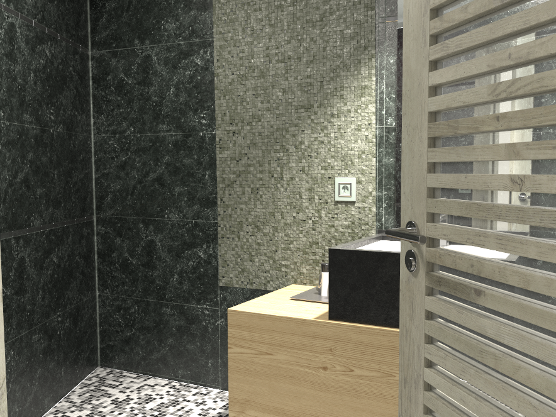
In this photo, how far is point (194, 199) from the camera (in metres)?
3.56

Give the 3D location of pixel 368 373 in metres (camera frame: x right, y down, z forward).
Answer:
(0.39, 0.71, 2.32)

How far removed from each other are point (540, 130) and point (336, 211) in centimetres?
203

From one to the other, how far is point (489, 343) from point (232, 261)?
2355mm

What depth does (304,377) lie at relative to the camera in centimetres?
249

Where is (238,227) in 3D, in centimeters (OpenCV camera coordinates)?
(-24, 12, 340)

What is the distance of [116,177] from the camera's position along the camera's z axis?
153 inches

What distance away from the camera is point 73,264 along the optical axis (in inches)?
145

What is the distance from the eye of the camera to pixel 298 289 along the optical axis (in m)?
3.08

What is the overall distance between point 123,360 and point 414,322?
295 centimetres

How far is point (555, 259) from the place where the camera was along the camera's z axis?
98 cm

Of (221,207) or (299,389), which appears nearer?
(299,389)

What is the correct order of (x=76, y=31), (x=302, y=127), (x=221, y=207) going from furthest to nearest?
(x=76, y=31), (x=221, y=207), (x=302, y=127)

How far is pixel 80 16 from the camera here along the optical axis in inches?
149

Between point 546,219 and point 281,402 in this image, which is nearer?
point 546,219

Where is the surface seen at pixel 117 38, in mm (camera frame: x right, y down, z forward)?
(-1045, -1125, 3799)

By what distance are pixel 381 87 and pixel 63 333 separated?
7.92 feet

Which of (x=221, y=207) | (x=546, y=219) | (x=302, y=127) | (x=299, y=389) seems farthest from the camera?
(x=221, y=207)

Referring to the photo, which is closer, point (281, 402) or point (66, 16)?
point (281, 402)

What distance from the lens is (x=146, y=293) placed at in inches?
150

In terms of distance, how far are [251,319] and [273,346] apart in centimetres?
17

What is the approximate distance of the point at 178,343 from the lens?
12.1 feet

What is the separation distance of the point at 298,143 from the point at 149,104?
3.71ft
